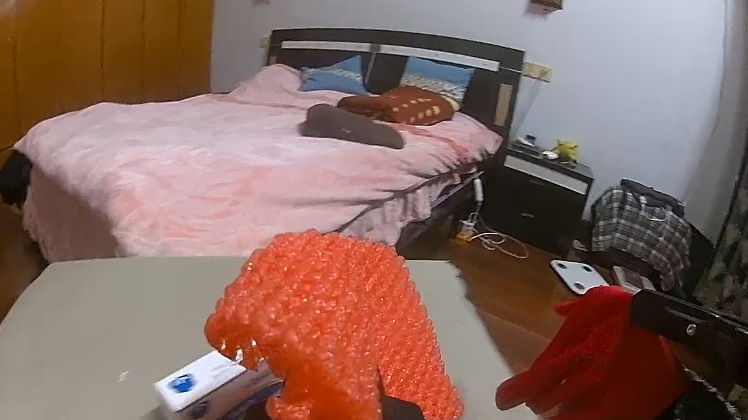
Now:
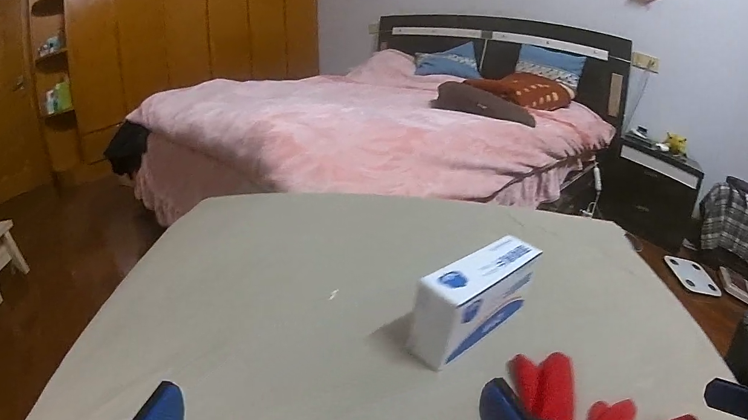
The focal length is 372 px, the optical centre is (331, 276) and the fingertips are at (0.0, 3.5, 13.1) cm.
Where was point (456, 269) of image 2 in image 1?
[189, 372]
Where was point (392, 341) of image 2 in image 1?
out of view
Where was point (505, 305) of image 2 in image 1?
[252, 394]
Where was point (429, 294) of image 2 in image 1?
[161, 397]
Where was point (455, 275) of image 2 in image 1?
[186, 379]
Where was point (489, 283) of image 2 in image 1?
[214, 386]
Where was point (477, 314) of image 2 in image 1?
[209, 411]
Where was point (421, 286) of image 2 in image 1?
[156, 390]
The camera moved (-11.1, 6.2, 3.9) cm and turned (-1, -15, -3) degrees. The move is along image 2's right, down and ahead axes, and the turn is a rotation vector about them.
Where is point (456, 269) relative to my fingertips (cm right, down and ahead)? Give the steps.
Same point in image 1: (189, 372)
Lens distortion: too large to triangulate
Estimated depth ≈ 21.5 cm
Right of the camera ≈ 7.5 cm
Down from the camera ≈ -0.4 cm
From the fingertips = (right, down, depth) − fingertips = (7.5, -0.4, 21.5) − (0.0, 3.5, 13.1) = (7.5, -3.9, 8.4) cm
Between the fingers? no
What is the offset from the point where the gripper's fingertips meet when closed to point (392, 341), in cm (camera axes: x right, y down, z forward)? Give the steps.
Same point in image 1: out of view, so can't triangulate
Estimated depth ≈ 24.5 cm
Right of the camera = (x − centre x) × depth ÷ focal length = (392 − 331) × 24.5 ÷ 372 = 4.0 cm
Down from the camera = (y − centre y) × depth ÷ focal length = (341 − 276) × 24.5 ÷ 372 = 4.3 cm
From the fingertips = (right, down, depth) − fingertips = (4.0, 4.3, 24.5) − (0.0, 3.5, 13.1) = (4.0, 0.8, 11.4) cm
Between the fingers? no
